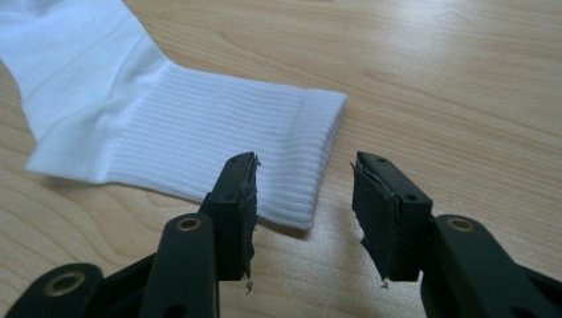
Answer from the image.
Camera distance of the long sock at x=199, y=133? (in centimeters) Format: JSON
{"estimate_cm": 15.0}
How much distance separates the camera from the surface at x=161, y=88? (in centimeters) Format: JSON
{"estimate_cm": 16.5}
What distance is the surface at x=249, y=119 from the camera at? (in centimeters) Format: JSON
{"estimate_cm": 15.1}
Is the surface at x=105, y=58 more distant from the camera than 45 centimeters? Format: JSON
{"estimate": false}
